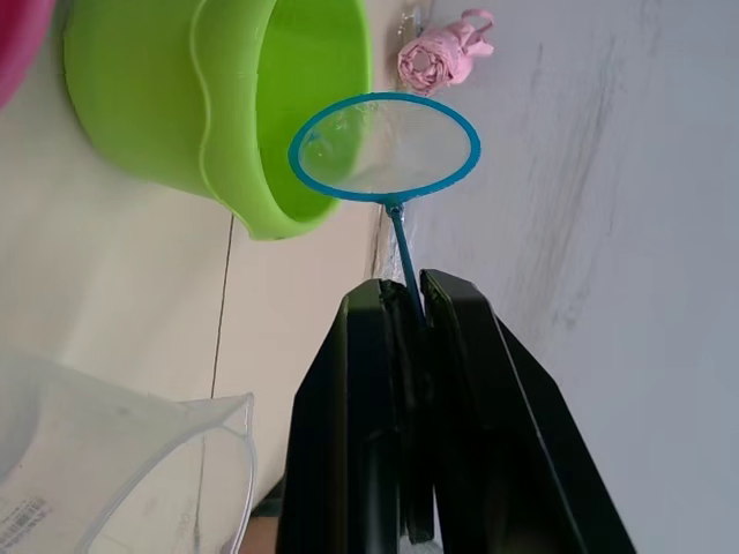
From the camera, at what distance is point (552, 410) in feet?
0.198

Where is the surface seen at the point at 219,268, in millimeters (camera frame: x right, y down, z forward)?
(-106, -3, 321)

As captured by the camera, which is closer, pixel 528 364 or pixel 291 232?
pixel 528 364

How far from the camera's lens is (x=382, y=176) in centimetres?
18.0

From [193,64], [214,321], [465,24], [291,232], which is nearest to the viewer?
[193,64]

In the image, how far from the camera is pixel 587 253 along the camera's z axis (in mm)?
643

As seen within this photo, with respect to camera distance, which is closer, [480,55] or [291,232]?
[291,232]

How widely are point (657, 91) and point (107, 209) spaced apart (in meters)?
0.647

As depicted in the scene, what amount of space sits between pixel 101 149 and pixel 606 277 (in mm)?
636

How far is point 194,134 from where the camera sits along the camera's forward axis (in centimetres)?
16.6

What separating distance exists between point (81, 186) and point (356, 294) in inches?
7.35

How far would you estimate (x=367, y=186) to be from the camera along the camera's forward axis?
17.3cm

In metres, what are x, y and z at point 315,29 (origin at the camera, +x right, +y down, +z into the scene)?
(-0.027, -0.120, 0.224)

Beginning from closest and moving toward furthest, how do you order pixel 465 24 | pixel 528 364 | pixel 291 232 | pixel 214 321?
pixel 528 364, pixel 291 232, pixel 214 321, pixel 465 24

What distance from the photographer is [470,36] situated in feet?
1.796

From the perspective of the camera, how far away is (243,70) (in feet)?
0.493

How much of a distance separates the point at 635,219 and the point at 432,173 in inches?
21.79

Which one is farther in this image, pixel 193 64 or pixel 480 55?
pixel 480 55

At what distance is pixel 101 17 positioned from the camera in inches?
6.68

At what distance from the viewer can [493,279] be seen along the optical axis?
2.251ft

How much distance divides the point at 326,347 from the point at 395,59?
540 millimetres

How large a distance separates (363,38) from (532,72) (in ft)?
1.563

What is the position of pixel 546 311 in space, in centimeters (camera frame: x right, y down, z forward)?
(26.2, 5.8, 67.4)
